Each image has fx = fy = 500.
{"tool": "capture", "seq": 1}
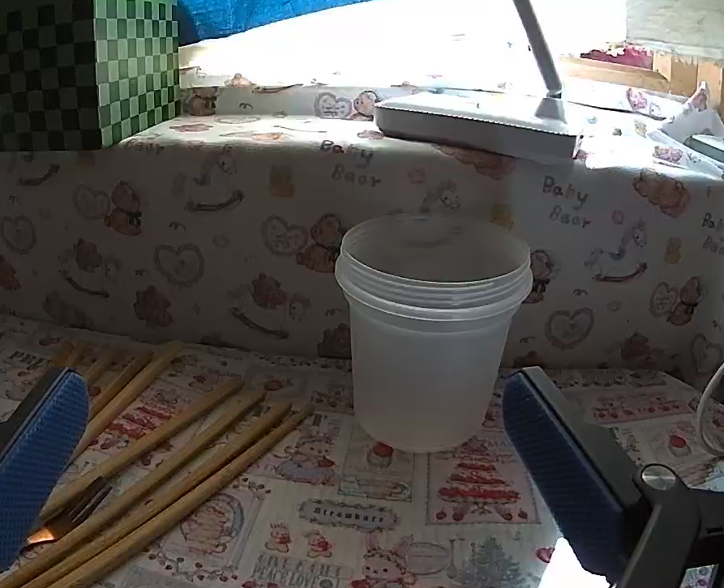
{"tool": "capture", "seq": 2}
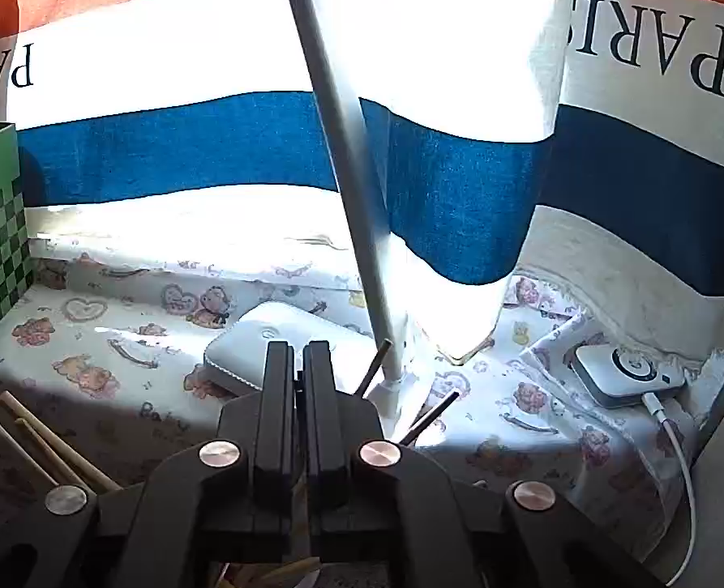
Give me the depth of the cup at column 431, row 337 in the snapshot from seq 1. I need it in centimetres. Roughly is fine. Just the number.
22

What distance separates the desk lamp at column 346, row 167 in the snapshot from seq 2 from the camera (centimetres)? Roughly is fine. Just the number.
23

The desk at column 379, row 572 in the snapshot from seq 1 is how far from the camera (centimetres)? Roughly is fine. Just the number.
19

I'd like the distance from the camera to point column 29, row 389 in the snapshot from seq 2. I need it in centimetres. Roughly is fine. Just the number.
25

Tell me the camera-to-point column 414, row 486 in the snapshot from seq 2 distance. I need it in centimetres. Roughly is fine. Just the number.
8

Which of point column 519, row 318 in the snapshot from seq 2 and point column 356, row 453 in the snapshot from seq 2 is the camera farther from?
point column 519, row 318 in the snapshot from seq 2

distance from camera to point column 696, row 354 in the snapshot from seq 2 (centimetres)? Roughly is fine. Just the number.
24

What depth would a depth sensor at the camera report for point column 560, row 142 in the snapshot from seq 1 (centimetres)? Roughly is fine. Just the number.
25

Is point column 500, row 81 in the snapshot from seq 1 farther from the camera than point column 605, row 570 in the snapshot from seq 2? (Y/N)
Y

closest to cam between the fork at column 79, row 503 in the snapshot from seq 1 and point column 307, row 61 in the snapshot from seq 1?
fork at column 79, row 503 in the snapshot from seq 1

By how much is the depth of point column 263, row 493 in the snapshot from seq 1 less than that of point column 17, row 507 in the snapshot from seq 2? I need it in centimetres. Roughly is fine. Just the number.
8

